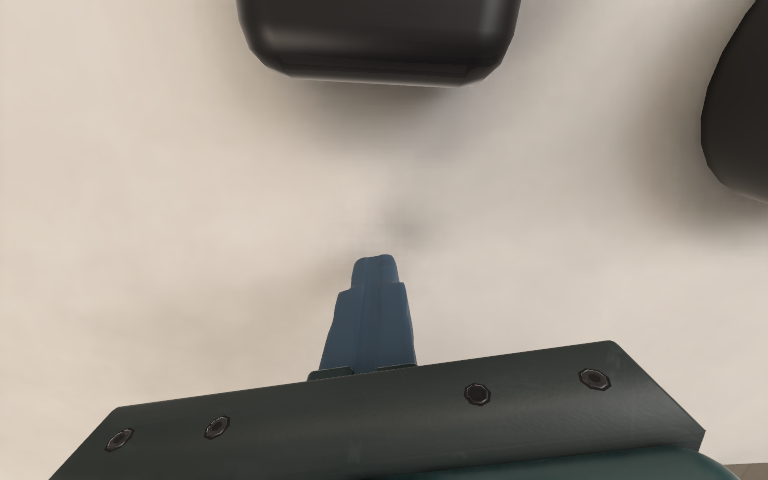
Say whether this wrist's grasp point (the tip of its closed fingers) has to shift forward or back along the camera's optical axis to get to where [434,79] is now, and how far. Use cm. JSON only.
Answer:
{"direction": "back", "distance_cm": 6.3}

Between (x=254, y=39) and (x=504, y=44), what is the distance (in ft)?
0.230

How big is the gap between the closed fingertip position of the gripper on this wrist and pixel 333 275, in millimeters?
40

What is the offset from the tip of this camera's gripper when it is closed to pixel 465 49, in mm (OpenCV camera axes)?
(26, -69, -71)

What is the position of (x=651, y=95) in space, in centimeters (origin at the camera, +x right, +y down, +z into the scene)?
(11.6, -6.3, 12.8)

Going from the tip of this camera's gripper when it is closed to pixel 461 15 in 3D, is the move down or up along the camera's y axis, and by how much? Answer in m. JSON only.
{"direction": "up", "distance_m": 0.075}

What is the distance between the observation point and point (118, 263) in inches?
7.22

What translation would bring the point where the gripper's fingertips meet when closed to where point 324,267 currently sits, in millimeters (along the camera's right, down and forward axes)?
(-33, 0, 26)

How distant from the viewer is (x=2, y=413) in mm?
271

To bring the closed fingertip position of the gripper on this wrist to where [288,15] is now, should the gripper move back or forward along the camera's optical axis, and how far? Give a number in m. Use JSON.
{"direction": "back", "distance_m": 0.074}

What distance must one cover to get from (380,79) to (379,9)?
0.72 inches

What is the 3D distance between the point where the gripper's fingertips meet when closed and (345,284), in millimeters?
39

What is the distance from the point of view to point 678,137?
0.135 m

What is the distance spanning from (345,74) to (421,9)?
2.7 cm

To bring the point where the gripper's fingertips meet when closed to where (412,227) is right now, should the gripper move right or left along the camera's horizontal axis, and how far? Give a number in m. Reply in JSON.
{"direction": "right", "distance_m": 0.019}

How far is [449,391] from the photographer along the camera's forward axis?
0.182 feet

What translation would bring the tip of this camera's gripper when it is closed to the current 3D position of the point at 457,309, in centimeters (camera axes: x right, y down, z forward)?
(5.0, 2.8, 3.7)

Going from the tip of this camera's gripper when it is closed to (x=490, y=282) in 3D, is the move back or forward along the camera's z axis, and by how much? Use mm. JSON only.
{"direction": "forward", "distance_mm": 26}

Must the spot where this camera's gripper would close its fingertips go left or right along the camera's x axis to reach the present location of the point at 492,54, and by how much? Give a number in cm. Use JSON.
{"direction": "right", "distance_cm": 3.4}

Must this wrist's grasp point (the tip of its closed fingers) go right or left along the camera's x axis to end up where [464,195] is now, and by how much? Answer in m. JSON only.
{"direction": "right", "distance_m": 0.045}
